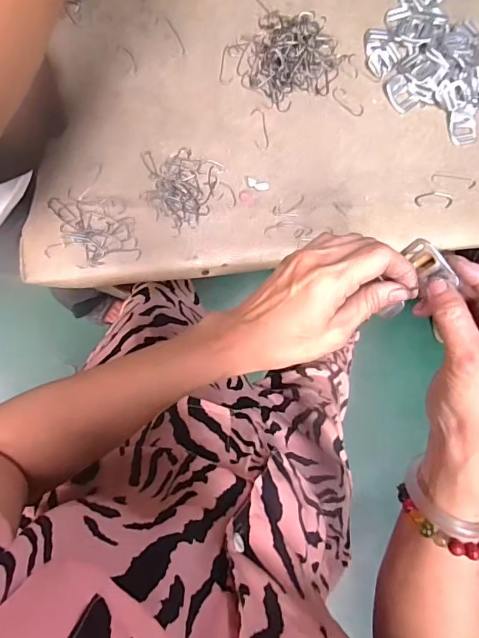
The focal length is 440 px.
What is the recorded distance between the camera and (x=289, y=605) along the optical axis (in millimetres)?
306

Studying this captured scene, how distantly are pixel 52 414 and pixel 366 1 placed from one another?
20.64 inches

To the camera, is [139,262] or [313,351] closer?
[313,351]

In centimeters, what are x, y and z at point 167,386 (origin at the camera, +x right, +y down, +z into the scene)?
(-4.8, 4.4, 30.3)

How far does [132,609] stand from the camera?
8.37 inches

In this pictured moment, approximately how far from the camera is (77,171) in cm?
43.6

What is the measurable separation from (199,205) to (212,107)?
0.11 meters

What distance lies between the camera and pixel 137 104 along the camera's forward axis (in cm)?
44.4

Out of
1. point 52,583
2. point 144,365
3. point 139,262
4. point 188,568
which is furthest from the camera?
point 139,262

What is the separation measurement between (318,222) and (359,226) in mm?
44

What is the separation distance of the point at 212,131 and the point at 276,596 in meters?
0.41

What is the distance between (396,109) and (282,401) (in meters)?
0.39

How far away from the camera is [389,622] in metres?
0.35

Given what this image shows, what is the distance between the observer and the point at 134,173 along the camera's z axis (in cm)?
44.0

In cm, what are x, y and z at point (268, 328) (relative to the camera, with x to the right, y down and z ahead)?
(1.8, 0.5, 28.0)

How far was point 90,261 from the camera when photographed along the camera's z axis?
43.6 centimetres

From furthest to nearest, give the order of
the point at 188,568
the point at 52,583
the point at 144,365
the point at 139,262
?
the point at 139,262, the point at 144,365, the point at 188,568, the point at 52,583

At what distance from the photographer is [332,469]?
54.5 cm

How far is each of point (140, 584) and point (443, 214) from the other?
0.43 m

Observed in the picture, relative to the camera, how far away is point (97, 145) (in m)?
0.44

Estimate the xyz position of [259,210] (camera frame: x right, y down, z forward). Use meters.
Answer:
(0.020, -0.114, 0.451)

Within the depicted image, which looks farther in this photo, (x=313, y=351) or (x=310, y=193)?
(x=310, y=193)
